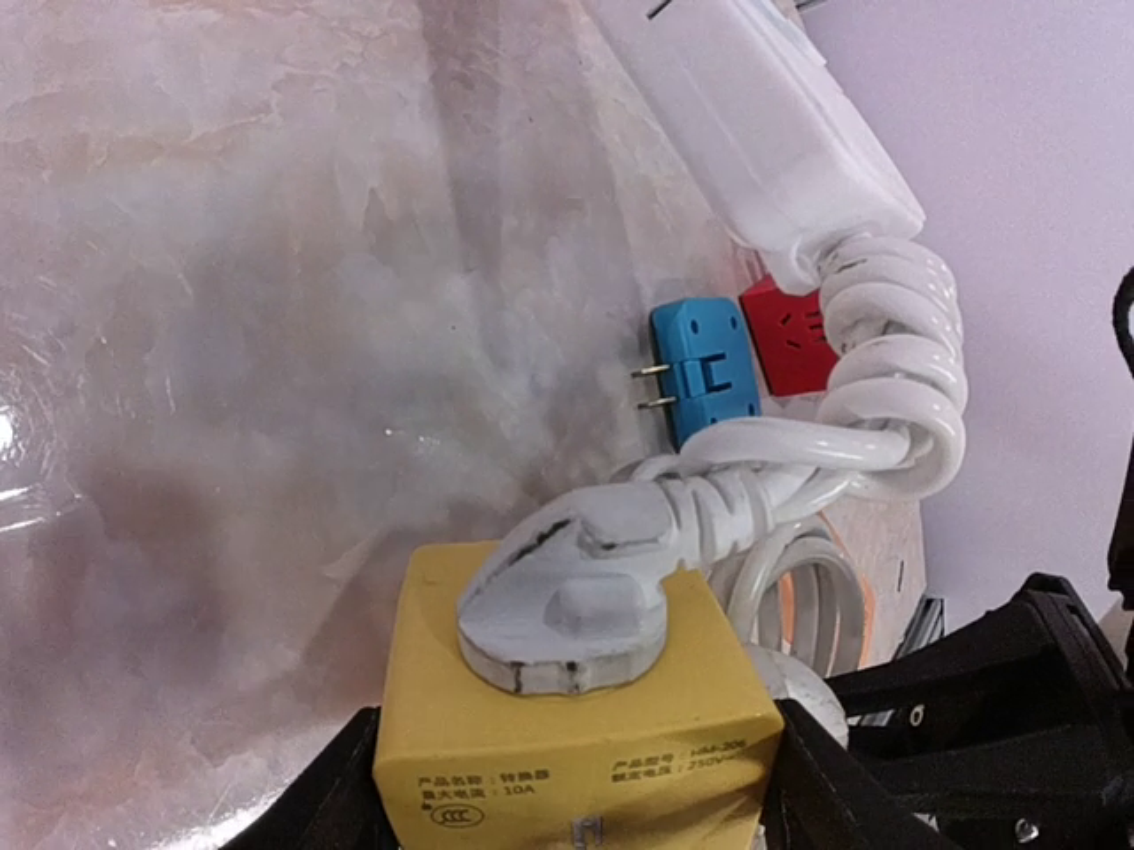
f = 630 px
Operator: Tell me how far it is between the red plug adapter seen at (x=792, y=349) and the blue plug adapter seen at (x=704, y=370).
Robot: 0.084 m
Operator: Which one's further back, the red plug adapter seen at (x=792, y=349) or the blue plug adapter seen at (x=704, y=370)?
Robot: the red plug adapter
